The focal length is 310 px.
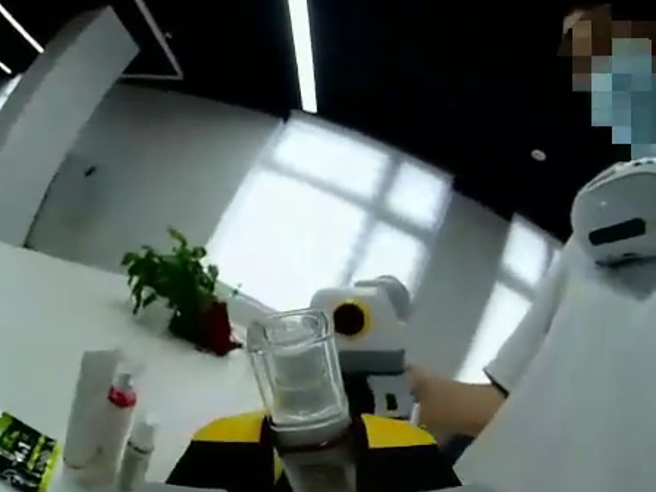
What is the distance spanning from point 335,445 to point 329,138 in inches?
120.47

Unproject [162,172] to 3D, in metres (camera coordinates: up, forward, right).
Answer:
(0.770, 2.744, -1.642)

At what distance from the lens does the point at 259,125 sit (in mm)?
2928

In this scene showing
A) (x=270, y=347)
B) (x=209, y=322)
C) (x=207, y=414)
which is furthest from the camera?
(x=209, y=322)

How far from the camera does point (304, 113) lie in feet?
9.835

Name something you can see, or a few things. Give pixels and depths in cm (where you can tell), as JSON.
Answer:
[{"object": "white tube", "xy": [94, 407], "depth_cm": 21.6}, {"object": "clear-capped bottle", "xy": [303, 385]}]

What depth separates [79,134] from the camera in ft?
9.188

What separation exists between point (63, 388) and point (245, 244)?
7.694 ft

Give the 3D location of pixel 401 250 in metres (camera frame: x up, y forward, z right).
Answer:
(-0.033, 2.697, 0.648)

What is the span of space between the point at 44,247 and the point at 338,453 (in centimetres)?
398.8

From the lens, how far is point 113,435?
0.802ft

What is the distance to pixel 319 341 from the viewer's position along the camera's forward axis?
88mm

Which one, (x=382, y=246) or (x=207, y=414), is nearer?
(x=207, y=414)

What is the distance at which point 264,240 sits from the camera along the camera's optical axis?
2.669 meters

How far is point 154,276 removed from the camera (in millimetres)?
944

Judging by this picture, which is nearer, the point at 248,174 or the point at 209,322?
the point at 209,322

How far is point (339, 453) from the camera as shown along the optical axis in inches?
3.55

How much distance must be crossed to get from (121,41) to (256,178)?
82.11 inches
